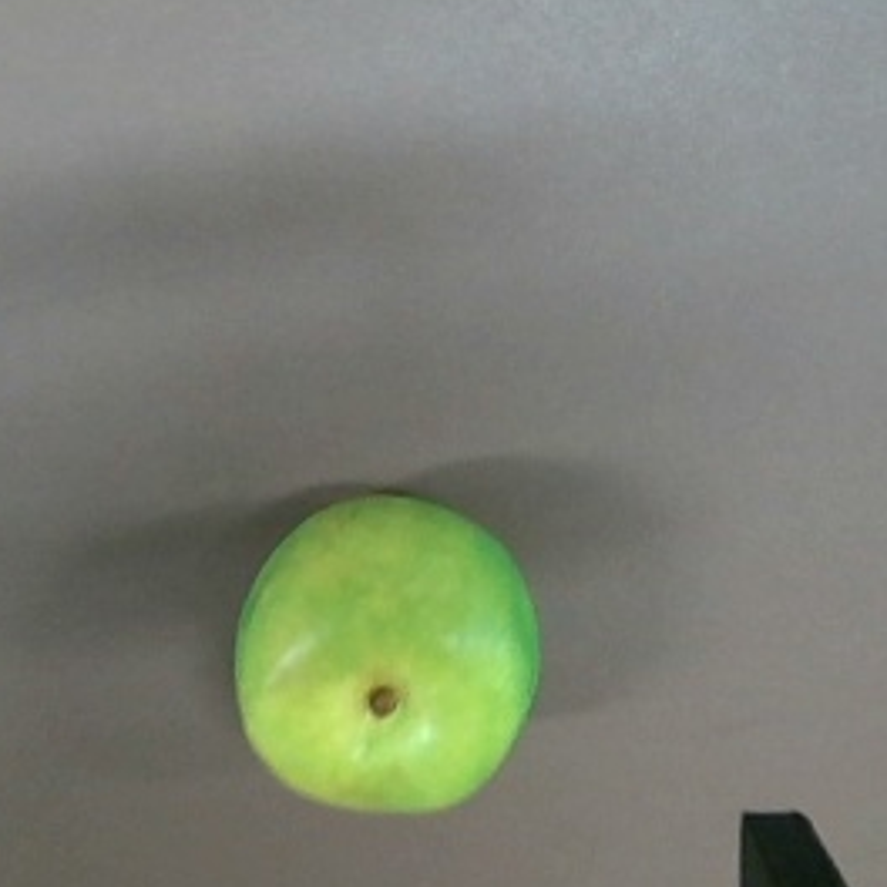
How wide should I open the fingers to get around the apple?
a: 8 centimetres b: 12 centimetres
a
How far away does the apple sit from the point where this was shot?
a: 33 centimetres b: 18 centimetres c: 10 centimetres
a
